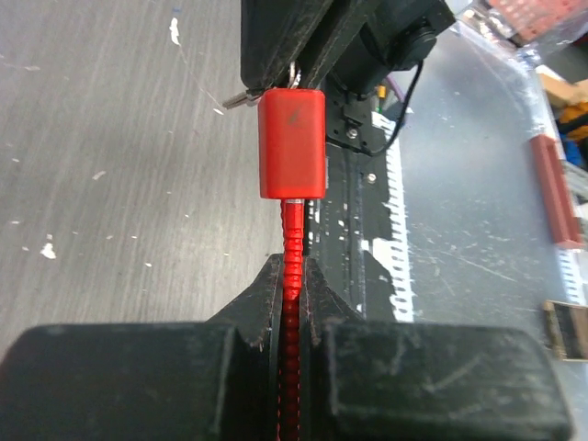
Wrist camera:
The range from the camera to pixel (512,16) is 75.1 centimeters.
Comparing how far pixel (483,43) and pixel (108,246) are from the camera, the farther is pixel (483,43).
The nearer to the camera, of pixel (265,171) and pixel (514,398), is pixel (514,398).
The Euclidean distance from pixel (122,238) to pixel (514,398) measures 27.1 centimeters.
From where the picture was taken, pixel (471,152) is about 54.2 centimeters away.
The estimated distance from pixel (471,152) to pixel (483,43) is 31.5 centimeters.
